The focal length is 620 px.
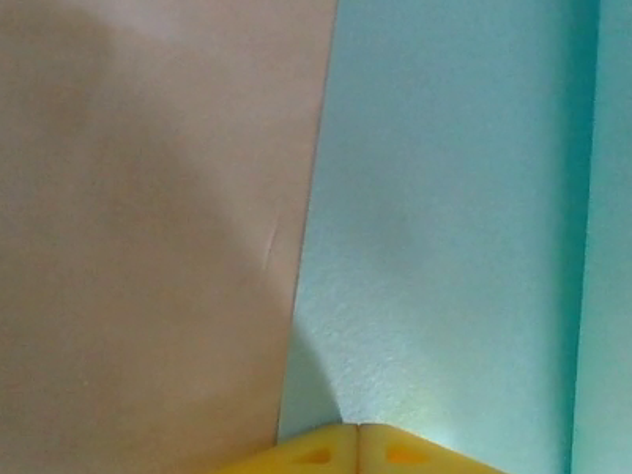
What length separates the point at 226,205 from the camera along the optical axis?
0.231 ft

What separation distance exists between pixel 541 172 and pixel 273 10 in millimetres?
49

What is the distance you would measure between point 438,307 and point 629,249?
1.35 inches

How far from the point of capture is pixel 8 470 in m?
0.070

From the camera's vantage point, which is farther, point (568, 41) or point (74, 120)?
point (568, 41)

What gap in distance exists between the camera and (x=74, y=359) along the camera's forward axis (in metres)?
0.069

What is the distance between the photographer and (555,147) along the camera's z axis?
0.091 metres

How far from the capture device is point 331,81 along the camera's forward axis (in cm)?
7.1

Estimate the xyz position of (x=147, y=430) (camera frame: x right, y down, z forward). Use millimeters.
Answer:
(-20, 24, 77)

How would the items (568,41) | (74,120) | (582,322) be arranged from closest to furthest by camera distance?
(74,120) → (568,41) → (582,322)

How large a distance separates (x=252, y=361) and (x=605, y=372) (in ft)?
0.220

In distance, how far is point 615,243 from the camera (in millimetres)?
99

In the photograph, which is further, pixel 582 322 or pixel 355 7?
pixel 582 322

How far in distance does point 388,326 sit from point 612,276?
4.2cm

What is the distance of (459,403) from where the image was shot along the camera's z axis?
4.01 inches

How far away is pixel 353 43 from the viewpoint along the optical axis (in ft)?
0.230

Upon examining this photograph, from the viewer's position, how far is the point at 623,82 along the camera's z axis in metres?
0.089

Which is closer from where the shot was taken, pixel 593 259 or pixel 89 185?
pixel 89 185

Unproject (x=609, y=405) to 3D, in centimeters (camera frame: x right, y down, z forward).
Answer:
(5.4, 3.1, 11.0)

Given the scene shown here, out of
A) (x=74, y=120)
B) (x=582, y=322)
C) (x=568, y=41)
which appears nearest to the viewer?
(x=74, y=120)

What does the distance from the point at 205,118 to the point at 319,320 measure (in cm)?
3.2

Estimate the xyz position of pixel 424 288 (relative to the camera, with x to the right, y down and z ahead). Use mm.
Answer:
(16, 7, 89)
